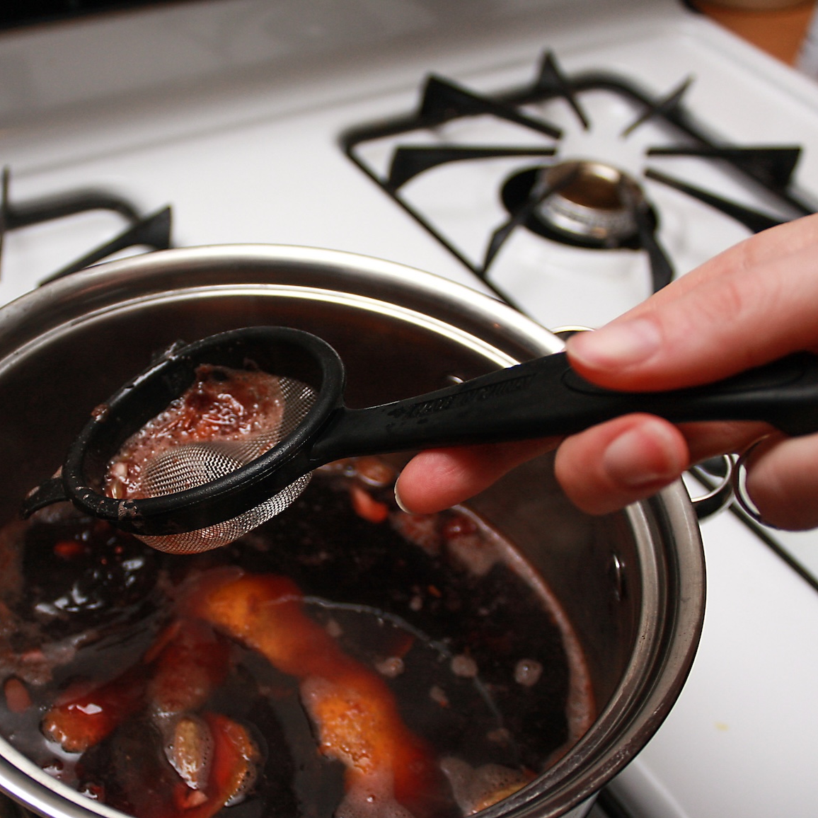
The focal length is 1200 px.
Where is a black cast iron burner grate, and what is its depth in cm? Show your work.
Position in the image: (545, 179)
Endpoints: (341, 141), (812, 209)
Size in pixels = √((812 - 341)² + (209 - 141)²) = 476 px
Physical size ≈ 20.5 cm
Distance = focal length · physical size / size in pixels = 1200 · 20.5 / 476 = 51.7 cm
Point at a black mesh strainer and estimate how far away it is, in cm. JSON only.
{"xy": [334, 429], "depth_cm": 31.0}
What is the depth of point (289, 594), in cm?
39.3
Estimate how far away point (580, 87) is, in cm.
58.4
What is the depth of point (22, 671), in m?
0.36
